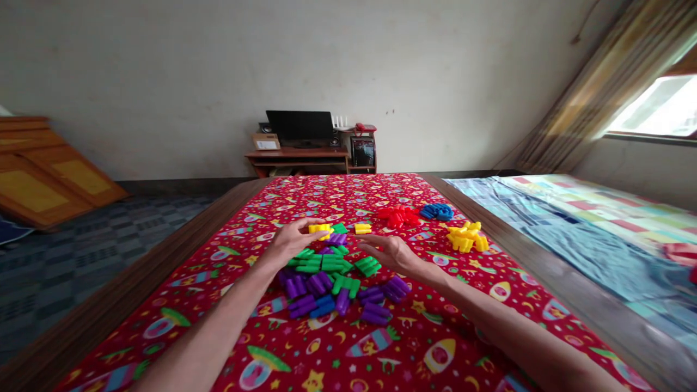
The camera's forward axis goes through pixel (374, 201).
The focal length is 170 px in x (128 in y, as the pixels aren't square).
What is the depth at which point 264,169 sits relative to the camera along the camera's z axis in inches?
61.80

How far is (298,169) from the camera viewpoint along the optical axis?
180.7cm

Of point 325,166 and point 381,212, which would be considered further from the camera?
point 325,166

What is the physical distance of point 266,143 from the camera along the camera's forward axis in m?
1.38

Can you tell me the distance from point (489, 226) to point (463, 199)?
18.9cm

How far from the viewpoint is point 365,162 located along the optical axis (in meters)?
2.43

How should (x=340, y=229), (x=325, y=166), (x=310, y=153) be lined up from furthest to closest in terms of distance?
(x=325, y=166) → (x=310, y=153) → (x=340, y=229)

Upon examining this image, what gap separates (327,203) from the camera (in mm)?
581

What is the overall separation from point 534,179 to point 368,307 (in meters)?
2.04

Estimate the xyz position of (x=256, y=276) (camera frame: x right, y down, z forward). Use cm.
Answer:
(-16.2, 13.7, 23.5)

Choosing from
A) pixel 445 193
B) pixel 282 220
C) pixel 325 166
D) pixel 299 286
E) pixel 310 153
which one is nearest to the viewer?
pixel 299 286

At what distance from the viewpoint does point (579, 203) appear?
1.23m

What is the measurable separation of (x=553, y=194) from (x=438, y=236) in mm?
1496

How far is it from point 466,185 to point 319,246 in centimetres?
135.5

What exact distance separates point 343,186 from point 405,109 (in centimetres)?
151.9

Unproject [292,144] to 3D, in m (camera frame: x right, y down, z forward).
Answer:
(-0.786, -0.717, 1.648)

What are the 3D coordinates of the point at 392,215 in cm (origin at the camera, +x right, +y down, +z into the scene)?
(5.1, 5.2, 48.1)

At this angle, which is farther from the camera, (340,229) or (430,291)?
(340,229)

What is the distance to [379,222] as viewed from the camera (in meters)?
0.49

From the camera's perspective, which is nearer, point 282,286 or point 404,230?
point 282,286

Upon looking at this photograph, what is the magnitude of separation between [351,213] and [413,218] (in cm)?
18.6

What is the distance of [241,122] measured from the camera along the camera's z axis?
4.676ft

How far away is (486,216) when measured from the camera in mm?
552
